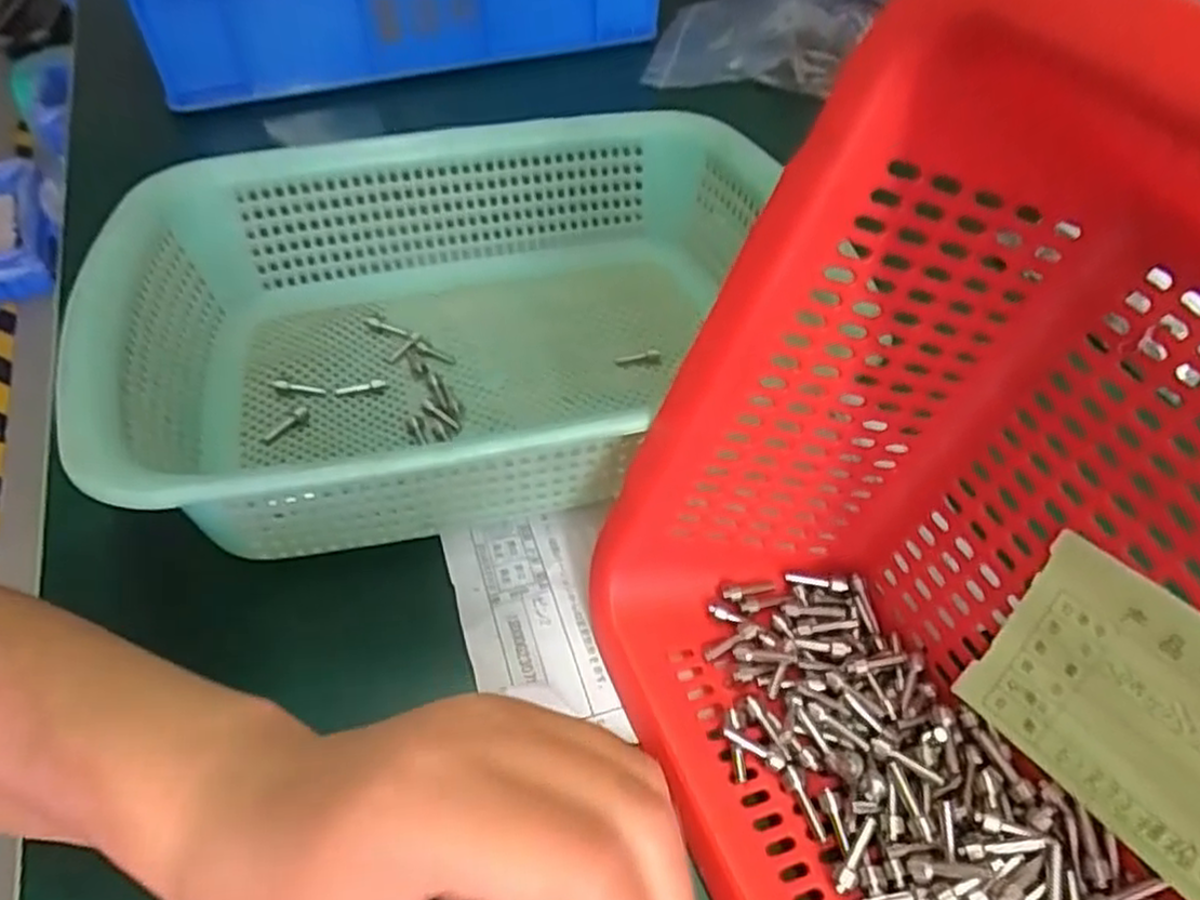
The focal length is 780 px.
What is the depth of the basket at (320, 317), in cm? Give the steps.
Edges: (54, 372), (718, 294)
Actual size ≈ 29.6 cm
Size in pixels = sqrt((718 - 54)^2 + (372 - 294)^2) = 669 px
Depth = focal length * actual size / size in pixels = 780 * 29.6 / 669 = 34.5 cm
